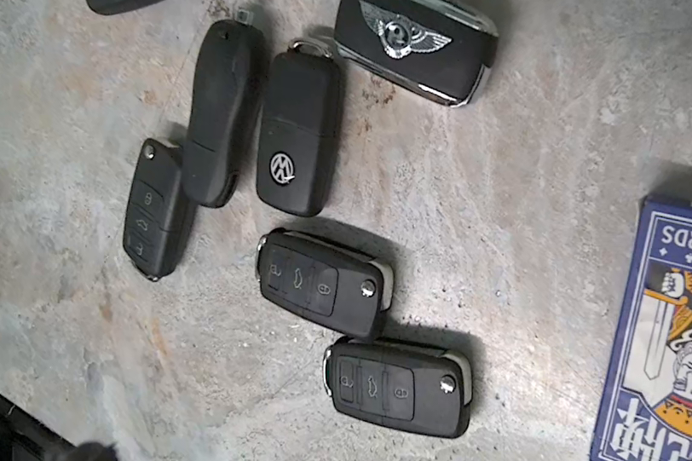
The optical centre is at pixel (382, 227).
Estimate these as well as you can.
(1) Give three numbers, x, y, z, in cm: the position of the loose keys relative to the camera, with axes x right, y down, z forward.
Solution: -4.0, -3.6, 23.8
